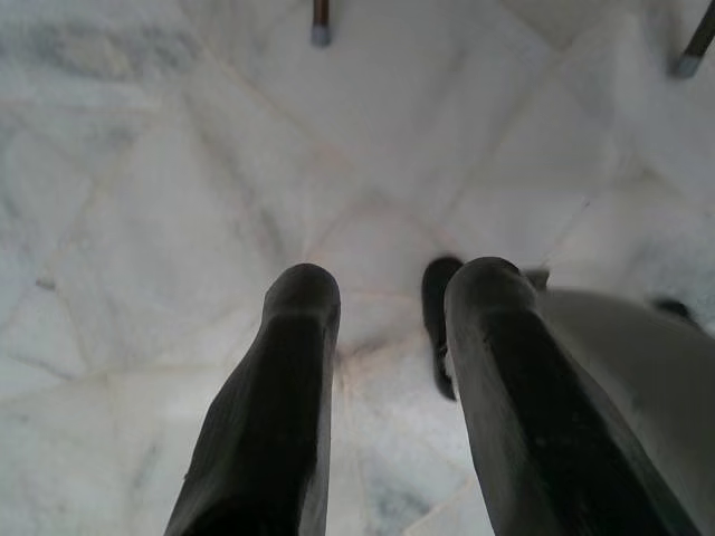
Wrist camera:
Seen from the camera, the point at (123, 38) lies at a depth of 0.617 m.
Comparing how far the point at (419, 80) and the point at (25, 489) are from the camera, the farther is the point at (25, 489).
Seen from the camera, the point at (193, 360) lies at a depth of 0.633 m.
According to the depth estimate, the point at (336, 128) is 0.591 m from the camera.
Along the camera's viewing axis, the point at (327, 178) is 0.596 m out.
